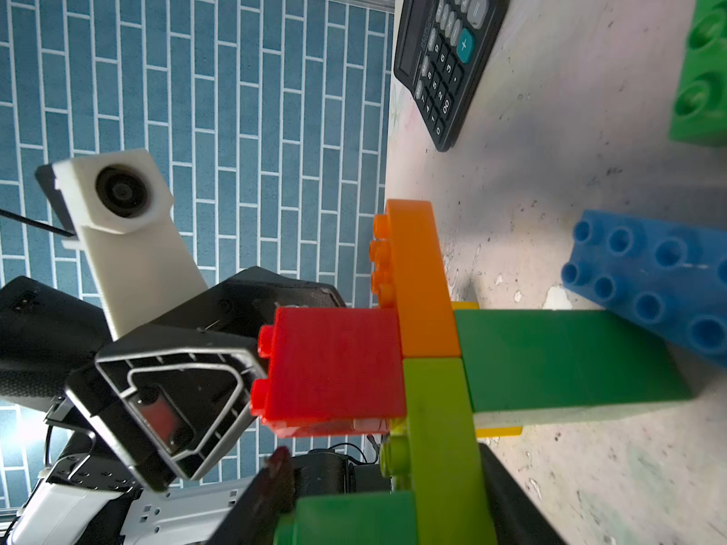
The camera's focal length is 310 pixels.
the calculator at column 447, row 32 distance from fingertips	31.4cm
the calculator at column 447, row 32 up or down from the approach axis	Up
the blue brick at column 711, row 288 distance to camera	8.1cm
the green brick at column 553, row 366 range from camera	10.0cm
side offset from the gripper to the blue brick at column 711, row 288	8.8cm right
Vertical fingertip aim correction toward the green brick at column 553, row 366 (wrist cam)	Up
